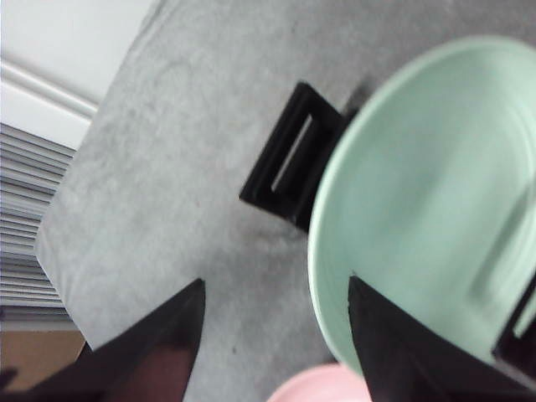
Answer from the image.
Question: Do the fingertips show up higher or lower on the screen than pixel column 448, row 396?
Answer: higher

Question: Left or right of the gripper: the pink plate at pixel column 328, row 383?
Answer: right

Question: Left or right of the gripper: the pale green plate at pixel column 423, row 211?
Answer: right

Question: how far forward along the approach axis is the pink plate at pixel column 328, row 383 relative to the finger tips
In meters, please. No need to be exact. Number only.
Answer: 0.13

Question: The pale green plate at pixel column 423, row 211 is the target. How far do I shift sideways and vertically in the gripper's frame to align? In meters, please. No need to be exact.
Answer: right: 0.09 / down: 0.02

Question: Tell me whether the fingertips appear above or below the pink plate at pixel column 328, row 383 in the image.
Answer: above

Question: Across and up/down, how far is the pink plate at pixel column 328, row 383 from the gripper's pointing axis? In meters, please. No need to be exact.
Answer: right: 0.04 / down: 0.18

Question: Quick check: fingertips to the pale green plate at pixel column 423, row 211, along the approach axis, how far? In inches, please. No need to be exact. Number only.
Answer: 5

